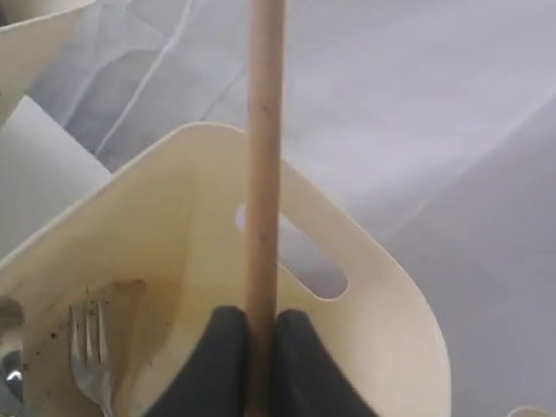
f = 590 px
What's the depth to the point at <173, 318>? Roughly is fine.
0.39 m.
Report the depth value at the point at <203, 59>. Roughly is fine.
0.45 m.
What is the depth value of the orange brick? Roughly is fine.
I'd need a view that shows the orange brick, and this one doesn't.
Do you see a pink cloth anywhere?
No.
